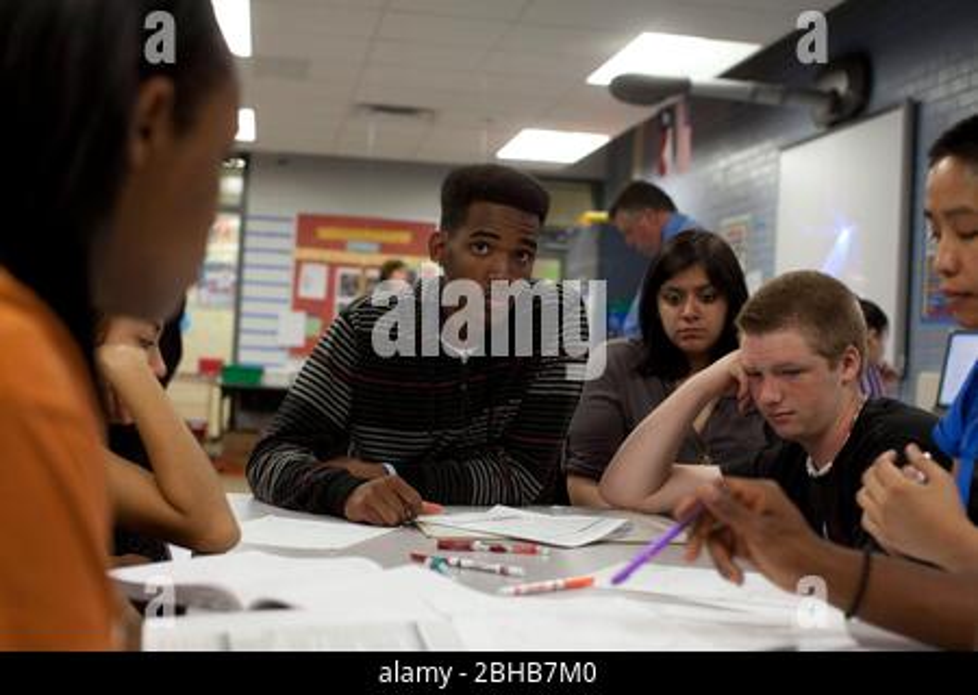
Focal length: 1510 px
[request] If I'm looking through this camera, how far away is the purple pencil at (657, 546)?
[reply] 1.59 metres
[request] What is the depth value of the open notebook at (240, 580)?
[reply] 1.68 metres
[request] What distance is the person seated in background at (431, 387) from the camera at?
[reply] 2.51 metres
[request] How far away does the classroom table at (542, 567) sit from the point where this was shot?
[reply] 1.85 metres
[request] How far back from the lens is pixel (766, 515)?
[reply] 1.54 metres
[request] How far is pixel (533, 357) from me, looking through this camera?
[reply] 2.57 metres
